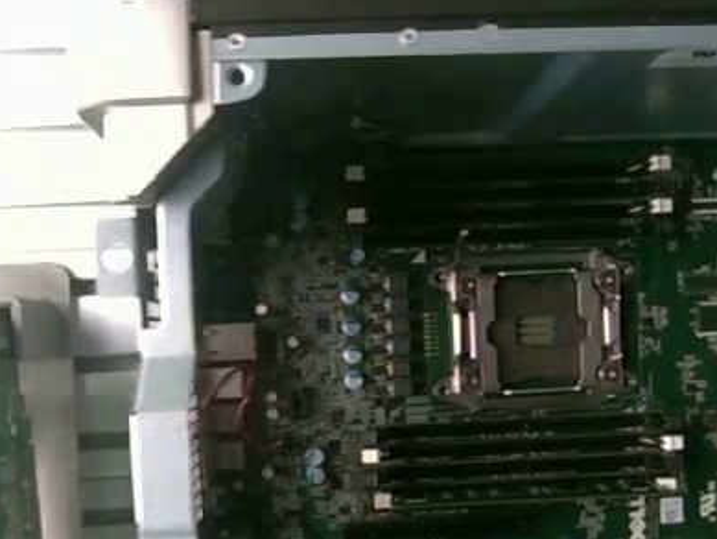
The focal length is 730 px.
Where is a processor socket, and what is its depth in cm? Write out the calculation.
Pixel: (539, 318)
Edge pixels: (452, 332), (619, 326)
Size in pixels = sqrt((619 - 452)^2 + (332 - 326)^2) = 167 px
True size ≈ 8.4 cm
Distance from the camera = focal length * true size / size in pixels = 730 * 8.4 / 167 = 36.7 cm
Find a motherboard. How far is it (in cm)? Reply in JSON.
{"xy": [522, 425], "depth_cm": 36.1}
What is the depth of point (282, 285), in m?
0.358
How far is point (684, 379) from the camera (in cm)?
36.7
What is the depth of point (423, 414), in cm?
36.2
